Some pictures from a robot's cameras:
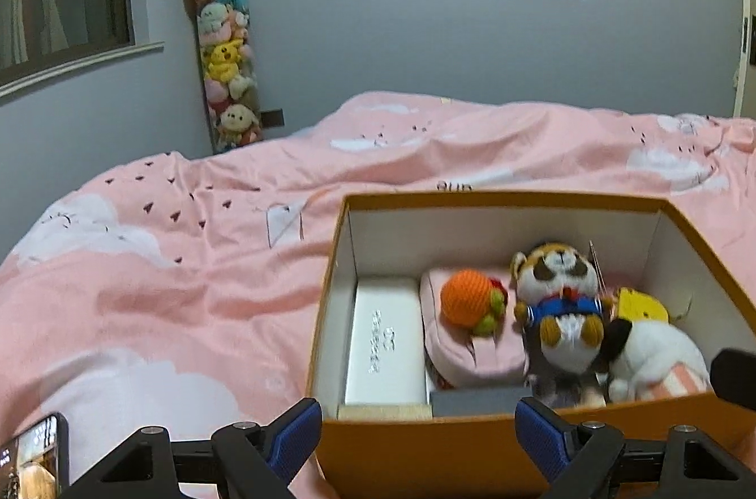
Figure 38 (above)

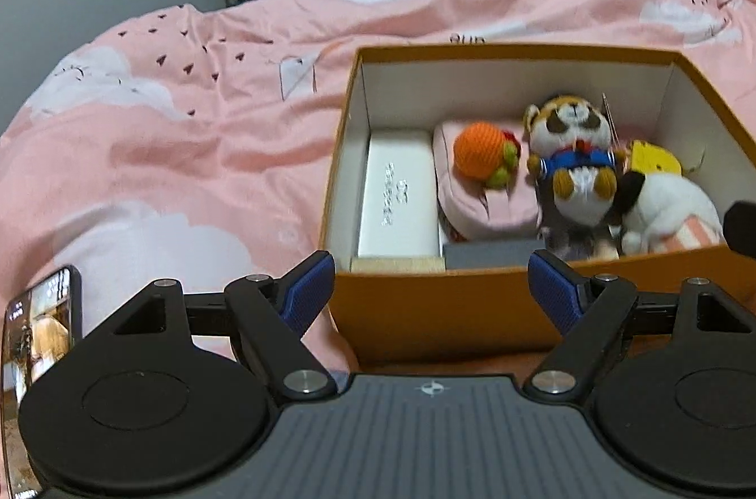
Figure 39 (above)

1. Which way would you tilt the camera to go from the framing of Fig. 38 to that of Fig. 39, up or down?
Down
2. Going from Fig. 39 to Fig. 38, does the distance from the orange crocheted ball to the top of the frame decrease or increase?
Increase
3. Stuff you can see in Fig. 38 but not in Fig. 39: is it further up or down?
Up
